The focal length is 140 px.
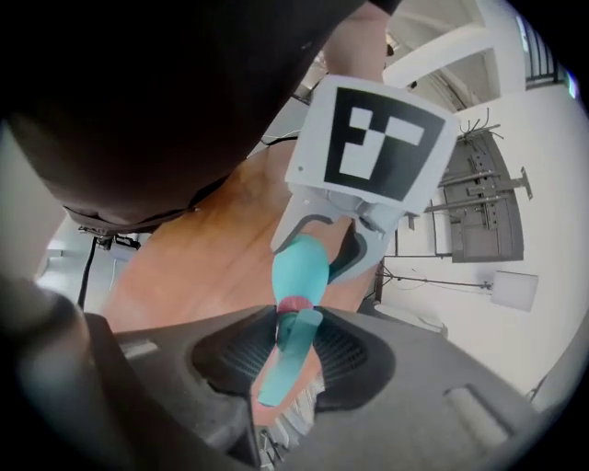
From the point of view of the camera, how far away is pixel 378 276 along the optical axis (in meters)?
1.520

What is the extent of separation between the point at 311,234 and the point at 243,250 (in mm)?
199

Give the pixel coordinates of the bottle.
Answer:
(301, 268)

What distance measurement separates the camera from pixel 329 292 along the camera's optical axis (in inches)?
16.23

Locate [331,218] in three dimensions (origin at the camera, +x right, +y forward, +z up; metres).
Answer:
(0.035, 0.134, 0.016)

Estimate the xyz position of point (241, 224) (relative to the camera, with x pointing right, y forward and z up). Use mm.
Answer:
(-121, 298, 22)

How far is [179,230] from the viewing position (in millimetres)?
226

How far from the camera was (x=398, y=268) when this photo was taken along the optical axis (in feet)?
4.315

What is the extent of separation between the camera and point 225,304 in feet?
0.843

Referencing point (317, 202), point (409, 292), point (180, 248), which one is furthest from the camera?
point (409, 292)

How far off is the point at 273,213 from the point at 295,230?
21.0 centimetres

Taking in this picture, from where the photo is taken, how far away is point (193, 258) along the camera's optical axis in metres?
0.236

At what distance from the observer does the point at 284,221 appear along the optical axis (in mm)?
145

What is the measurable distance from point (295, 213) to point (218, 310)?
0.868 feet

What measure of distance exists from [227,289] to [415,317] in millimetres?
1536

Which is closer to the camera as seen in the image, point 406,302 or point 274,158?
point 274,158

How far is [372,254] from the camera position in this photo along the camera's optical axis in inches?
5.63

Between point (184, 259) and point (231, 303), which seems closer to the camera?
point (184, 259)

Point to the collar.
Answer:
(293, 303)
